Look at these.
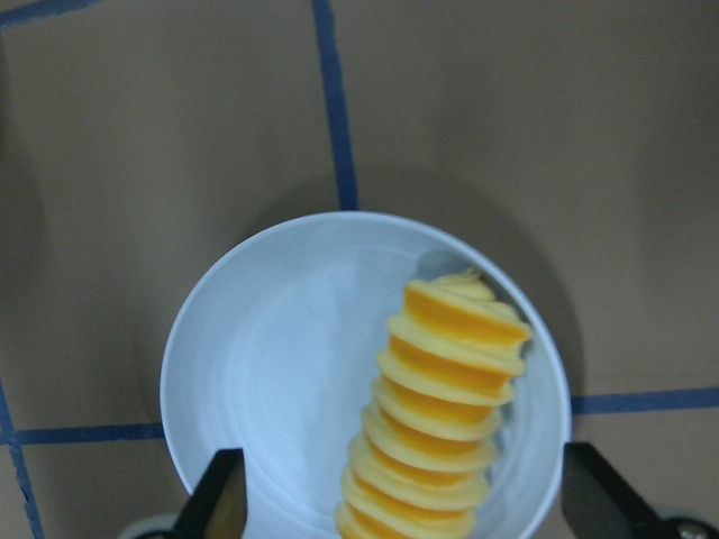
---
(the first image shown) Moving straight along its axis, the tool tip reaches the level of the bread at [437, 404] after 6.1 cm.
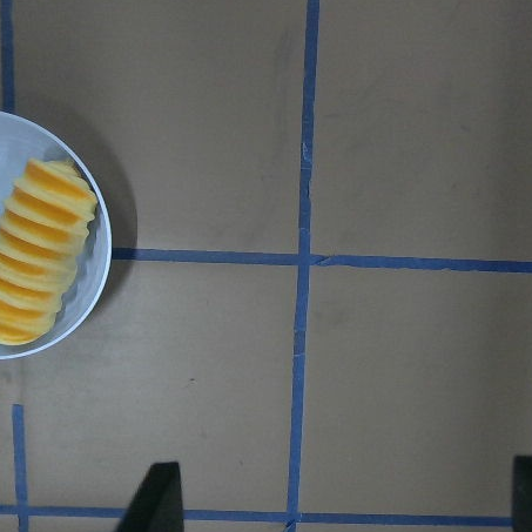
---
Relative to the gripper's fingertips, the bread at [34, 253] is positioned 21.9 cm to the left, 4.5 cm up and 26.6 cm forward.
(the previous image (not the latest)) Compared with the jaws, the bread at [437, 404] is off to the right.
